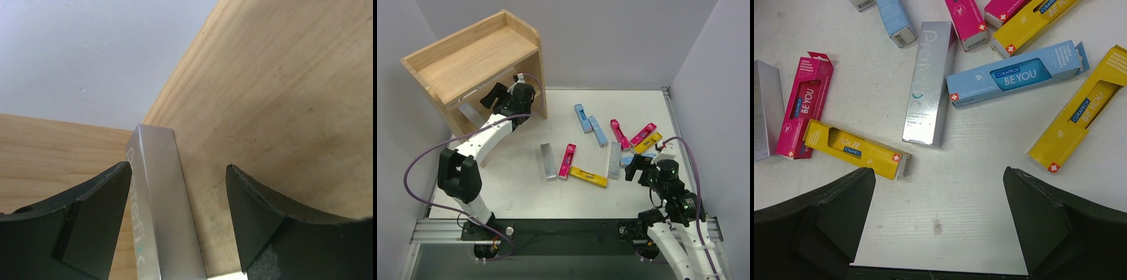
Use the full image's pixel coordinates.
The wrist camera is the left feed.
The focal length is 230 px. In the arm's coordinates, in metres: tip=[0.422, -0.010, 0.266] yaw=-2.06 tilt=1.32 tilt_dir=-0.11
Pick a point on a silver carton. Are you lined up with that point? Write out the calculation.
Silver carton: at (166, 204)
Going straight down, the gripper lands at: (221, 172)
Gap right in the picture ≈ -0.046 m
Gap up in the picture ≈ -0.024 m
Picture right, in the arm's axes = (cos(yaw), sin(yaw)) = (cos(-2.06), sin(-2.06)) = (-0.470, -0.883)
Picture up, in the arm's axes = (-sin(yaw), cos(yaw)) = (0.883, -0.470)
Move = gap right × picture right + gap up × picture up = -0.046 × (-0.470, -0.883) + (-0.024) × (0.883, -0.470) = (0.000, 0.052) m
Target = tip + move = (0.422, -0.010) + (0.000, 0.052) = (0.422, 0.042) m
Distance to move = √(0.000² + 0.052²) = 0.052 m
Lined up (within 0.02 m)? 0.052 ≥ 0.02, so no
